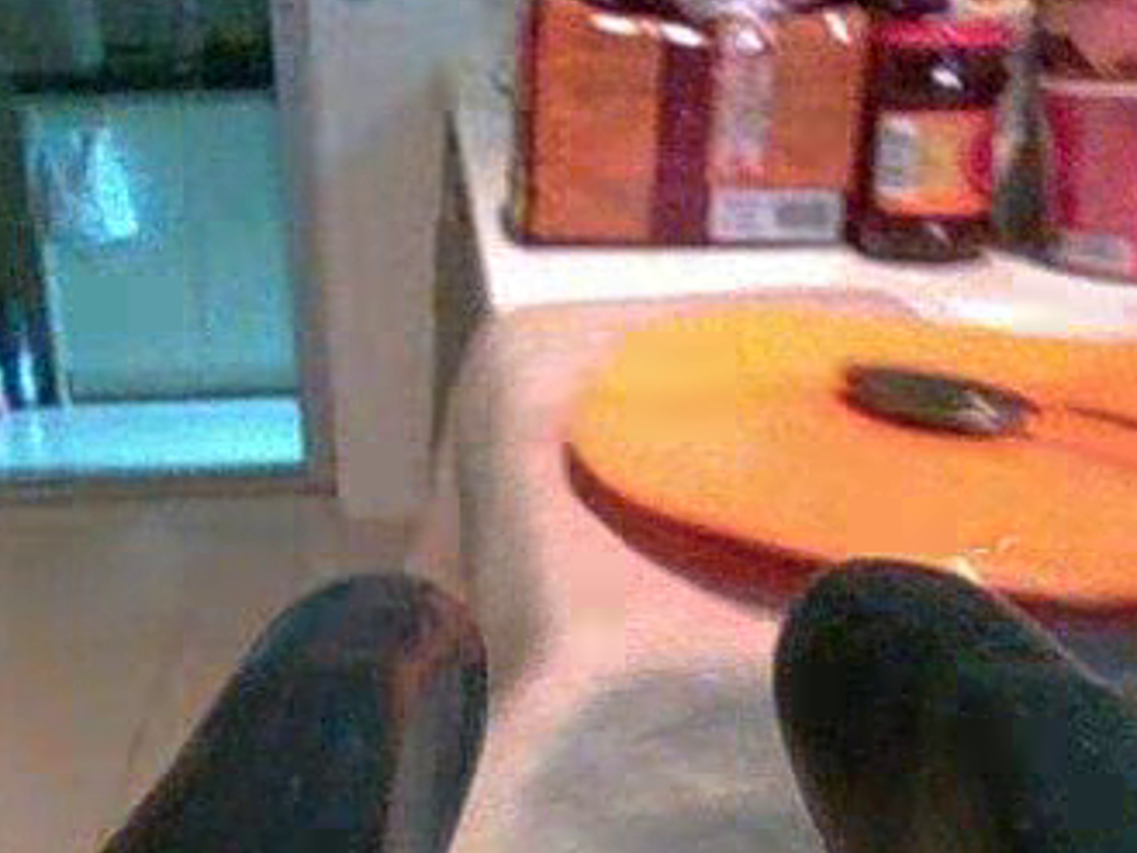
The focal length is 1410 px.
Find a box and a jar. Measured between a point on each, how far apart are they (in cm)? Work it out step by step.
Box: at (672, 132), depth ≈ 66.8 cm
Jar: at (934, 67), depth ≈ 62.7 cm
Difference across the image ≈ 11.5 cm
Depth difference = 66.8 - 62.7 = 4.1 cm
Distance = sqrt(difference across the image^2 + depth difference^2) = sqrt(11.5^2 + 4.1^2) = 12.2 cm
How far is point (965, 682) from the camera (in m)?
0.08
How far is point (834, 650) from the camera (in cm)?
9.4
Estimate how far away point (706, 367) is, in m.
0.42
